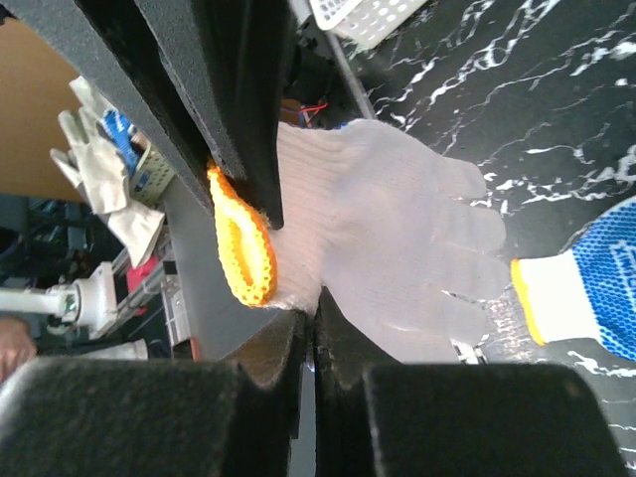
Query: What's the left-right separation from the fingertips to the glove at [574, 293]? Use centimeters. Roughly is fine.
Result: Right 21 centimeters
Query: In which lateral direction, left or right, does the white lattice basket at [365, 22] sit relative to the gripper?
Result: Right
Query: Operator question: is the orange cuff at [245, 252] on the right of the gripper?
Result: No
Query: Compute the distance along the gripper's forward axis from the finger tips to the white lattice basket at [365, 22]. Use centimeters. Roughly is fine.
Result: 37 centimeters
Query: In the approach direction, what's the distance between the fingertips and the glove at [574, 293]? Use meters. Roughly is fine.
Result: 0.09 meters
